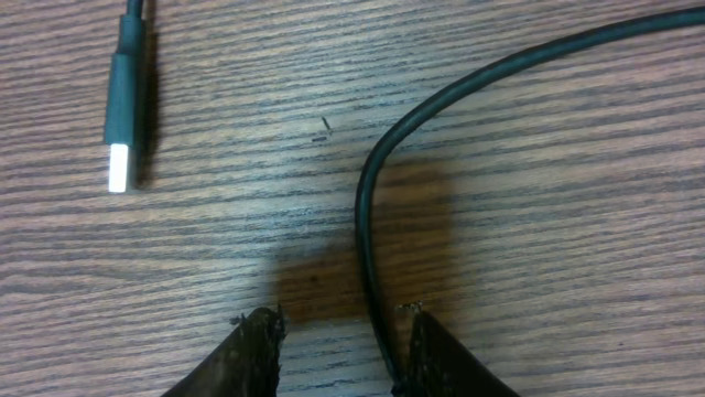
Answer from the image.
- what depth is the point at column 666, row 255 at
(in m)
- 0.100m
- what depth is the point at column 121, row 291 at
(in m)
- 0.111m
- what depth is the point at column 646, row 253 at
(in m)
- 0.100m
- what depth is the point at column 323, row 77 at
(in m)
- 0.105m
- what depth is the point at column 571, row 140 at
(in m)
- 0.100m
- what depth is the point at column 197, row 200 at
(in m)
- 0.108m
